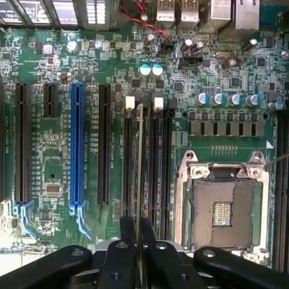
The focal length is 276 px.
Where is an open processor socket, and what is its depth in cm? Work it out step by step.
Location: (222, 211)
Opposite edges: (174, 206), (268, 207)
Span in the image = √((268 − 174)² + (207 − 206)²) = 94 px
Actual span ≈ 7.8 cm
Depth = focal length × actual span / span in the image = 276 × 7.8 / 94 = 22.9 cm
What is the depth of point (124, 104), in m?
0.213
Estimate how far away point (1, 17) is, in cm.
19.4
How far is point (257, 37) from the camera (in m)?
0.217
